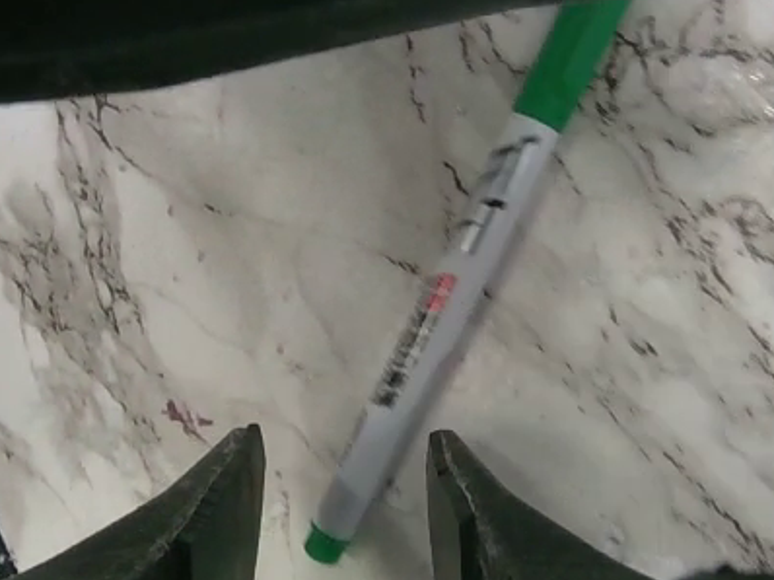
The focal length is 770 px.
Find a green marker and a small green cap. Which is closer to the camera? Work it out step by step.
Green marker: at (582, 36), depth ≈ 13.7 cm
Small green cap: at (321, 547), depth ≈ 16.8 cm
Depths: 13.7 < 16.8
Closer to the camera: green marker
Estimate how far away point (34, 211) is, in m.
0.21
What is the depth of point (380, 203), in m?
0.16
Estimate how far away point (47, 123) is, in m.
0.20
